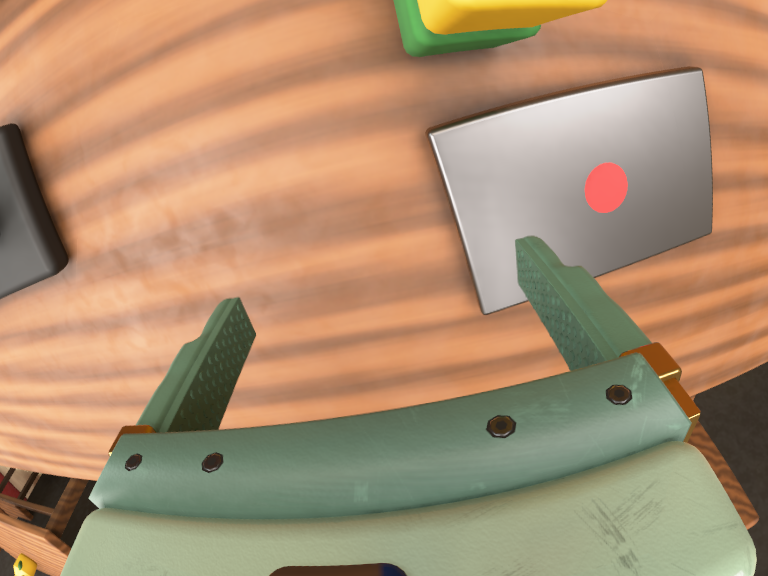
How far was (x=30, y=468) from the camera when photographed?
0.466 m

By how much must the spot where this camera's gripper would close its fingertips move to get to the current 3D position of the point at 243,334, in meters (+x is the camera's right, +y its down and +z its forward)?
(-0.054, 0.018, -0.003)

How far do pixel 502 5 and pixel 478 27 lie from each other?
0.142ft

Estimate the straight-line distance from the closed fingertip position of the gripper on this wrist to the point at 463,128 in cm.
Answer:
12.5

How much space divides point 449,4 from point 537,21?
0.165ft

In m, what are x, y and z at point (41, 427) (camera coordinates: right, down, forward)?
(-0.503, 0.205, 0.394)

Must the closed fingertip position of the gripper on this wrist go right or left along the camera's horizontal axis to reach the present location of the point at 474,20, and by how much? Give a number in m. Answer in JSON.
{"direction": "right", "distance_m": 0.032}

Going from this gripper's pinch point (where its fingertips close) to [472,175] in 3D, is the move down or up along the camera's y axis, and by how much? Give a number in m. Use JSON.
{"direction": "up", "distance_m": 0.070}

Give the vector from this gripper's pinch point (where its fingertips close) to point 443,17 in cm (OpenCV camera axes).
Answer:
(2.2, -9.0, -4.6)

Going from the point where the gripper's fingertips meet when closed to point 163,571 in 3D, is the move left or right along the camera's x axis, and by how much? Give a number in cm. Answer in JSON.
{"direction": "left", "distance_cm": 3.0}

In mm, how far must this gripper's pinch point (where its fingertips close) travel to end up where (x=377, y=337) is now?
162

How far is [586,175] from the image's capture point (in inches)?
9.01

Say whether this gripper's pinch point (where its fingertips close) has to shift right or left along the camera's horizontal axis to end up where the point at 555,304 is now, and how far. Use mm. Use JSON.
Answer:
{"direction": "right", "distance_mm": 53}

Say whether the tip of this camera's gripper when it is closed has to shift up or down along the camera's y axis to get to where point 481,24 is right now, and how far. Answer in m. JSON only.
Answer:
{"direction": "up", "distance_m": 0.096}

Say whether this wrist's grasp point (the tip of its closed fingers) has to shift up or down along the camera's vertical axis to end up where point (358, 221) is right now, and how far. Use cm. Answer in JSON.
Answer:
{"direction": "up", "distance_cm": 4.6}

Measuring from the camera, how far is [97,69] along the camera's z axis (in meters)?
0.198

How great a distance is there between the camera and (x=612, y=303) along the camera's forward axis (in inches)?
3.72

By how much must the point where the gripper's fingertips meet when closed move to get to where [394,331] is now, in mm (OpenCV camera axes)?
(11, 34, 155)

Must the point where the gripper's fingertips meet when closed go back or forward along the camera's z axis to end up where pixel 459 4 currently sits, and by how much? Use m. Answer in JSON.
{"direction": "back", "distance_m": 0.065}

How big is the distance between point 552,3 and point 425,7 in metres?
0.051
